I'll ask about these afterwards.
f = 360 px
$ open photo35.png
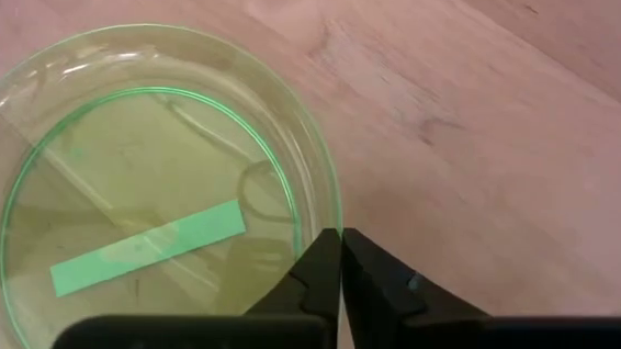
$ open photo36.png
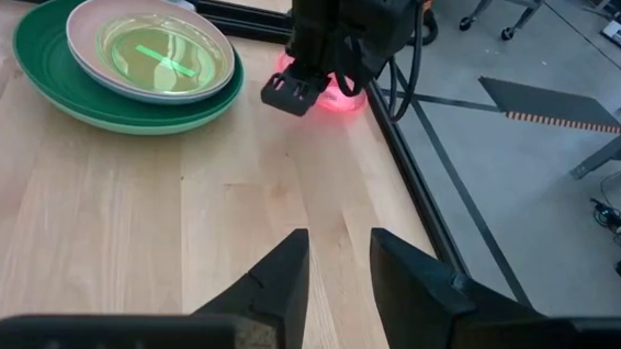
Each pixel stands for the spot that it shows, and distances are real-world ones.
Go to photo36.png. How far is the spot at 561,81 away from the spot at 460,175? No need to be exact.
roughly 2240 mm

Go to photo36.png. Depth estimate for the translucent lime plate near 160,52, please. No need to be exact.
About 452 mm from the camera.

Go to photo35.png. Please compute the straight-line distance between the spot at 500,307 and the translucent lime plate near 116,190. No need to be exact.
I'd say 142 mm.

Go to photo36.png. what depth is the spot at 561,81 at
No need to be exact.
I'd estimate 3411 mm.

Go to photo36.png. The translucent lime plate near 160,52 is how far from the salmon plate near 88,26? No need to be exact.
Best guess: 82 mm.

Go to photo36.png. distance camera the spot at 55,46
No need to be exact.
407 mm or so.

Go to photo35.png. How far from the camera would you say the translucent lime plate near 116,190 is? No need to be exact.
Looks like 135 mm.

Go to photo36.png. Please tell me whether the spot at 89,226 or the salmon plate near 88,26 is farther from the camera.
I think the salmon plate near 88,26.

